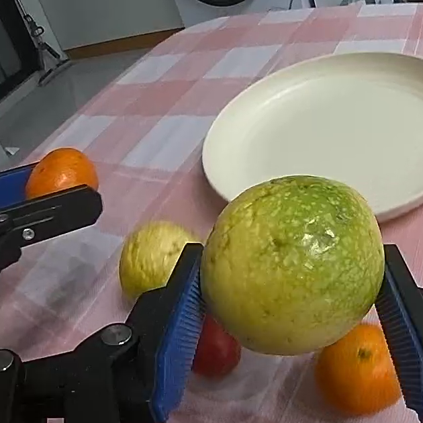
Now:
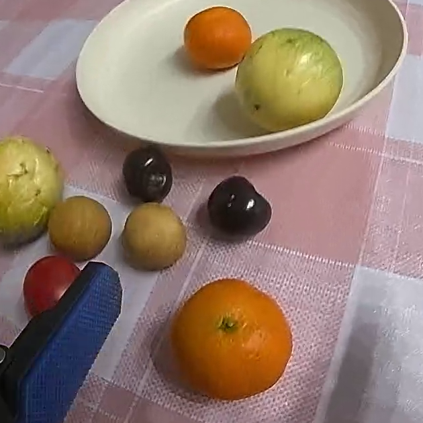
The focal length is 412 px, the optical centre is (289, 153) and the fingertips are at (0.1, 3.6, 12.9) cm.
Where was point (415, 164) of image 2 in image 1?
out of view
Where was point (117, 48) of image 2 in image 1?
[237, 140]
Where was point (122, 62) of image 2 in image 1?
[243, 153]
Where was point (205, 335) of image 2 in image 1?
[346, 363]
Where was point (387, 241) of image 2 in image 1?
out of view
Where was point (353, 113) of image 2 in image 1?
out of view
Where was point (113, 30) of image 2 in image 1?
[230, 124]
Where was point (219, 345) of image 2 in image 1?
[357, 369]
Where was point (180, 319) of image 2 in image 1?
[323, 356]
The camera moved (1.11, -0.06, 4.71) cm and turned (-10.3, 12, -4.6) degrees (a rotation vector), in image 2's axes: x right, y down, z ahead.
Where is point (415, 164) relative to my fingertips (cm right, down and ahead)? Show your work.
Match in image 1: out of view, so can't triangulate
Estimated depth: about 20.9 cm
Right of the camera: about 6.6 cm
Down from the camera: about 0.6 cm
Offset = (right, down, depth) - fingertips = (6.6, 0.6, 20.9) - (0.1, 3.6, 12.9) = (6.5, -3.0, 8.0) cm
Between the fingers? no
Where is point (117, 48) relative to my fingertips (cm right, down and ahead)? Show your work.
Match in image 1: (237, 140)
Lens distortion: too large to triangulate
Estimated depth: about 26.4 cm
Right of the camera: about -12.1 cm
Down from the camera: about -7.4 cm
Offset = (right, down, depth) - fingertips = (-12.1, -7.4, 26.4) - (0.1, 3.6, 12.9) = (-12.2, -11.0, 13.5) cm
Between the fingers? no
